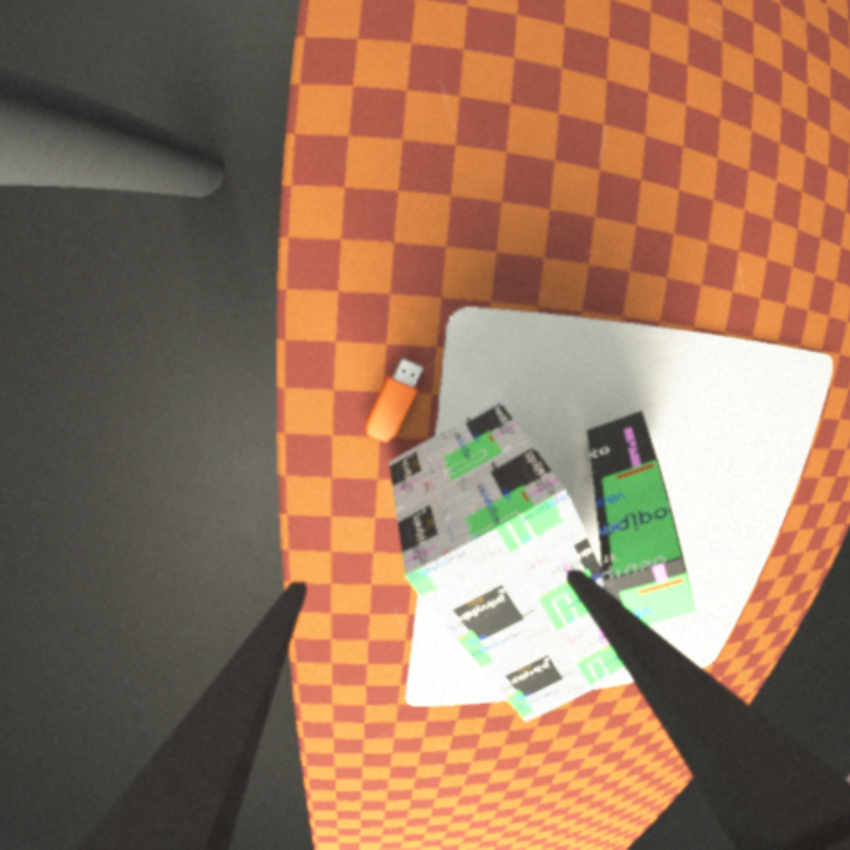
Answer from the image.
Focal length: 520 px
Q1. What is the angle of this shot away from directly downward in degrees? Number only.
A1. 24

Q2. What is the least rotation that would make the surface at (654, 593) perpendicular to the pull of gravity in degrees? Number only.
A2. 21

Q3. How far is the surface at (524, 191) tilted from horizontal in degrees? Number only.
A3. 0

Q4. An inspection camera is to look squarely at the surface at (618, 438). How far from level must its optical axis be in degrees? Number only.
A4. 0

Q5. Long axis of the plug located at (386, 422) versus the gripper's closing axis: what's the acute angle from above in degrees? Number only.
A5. 63

